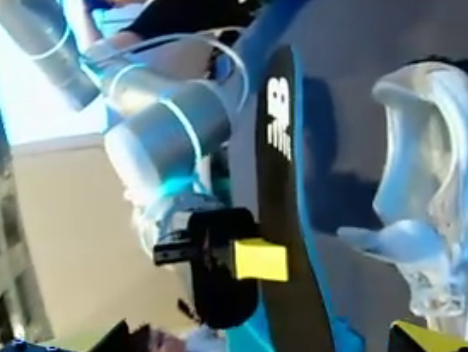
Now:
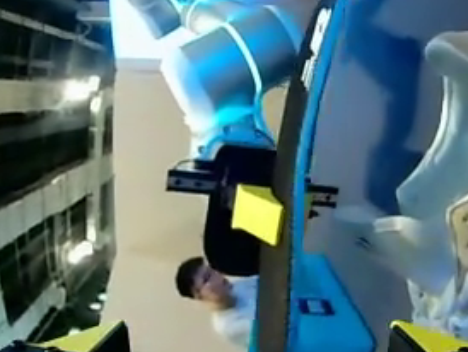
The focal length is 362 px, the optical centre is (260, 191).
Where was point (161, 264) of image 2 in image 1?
hidden
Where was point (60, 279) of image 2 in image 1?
out of view
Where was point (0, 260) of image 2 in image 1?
out of view
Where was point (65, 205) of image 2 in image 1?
out of view
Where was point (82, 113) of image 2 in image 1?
out of view
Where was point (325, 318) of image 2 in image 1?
hidden
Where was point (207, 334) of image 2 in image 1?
out of view
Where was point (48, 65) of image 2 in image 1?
out of view
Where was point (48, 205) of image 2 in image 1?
out of view
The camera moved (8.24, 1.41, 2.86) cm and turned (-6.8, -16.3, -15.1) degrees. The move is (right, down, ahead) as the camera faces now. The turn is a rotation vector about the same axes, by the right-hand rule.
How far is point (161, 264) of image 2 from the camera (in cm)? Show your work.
Same point in image 1: hidden, so can't triangulate
Depth: about 277.5 cm
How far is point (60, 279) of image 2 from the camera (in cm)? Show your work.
Same point in image 1: out of view, so can't triangulate
Depth: about 563.9 cm
